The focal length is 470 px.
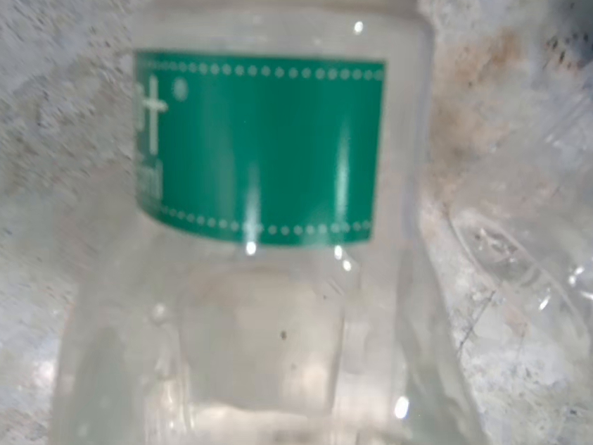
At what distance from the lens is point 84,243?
161 mm

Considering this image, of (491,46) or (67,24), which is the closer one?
(67,24)

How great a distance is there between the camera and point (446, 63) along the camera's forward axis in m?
0.170

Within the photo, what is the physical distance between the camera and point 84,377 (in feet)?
0.540

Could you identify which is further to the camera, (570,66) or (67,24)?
(570,66)

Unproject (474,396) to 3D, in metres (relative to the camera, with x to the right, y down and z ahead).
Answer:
(0.066, 0.060, 0.189)

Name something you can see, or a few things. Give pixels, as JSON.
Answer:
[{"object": "green label", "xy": [261, 196]}]

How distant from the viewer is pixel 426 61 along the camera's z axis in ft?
0.552

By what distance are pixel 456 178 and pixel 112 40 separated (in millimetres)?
130

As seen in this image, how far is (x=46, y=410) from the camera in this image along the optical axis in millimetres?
168

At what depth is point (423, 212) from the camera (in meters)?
0.177

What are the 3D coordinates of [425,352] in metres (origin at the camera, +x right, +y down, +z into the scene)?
(0.047, 0.044, 0.183)

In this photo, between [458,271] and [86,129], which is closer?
[86,129]

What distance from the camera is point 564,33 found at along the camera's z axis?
6.90 inches

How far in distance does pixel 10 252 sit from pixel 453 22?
172 millimetres

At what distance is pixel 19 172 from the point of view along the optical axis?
155 mm

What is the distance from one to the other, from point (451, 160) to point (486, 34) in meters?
0.044
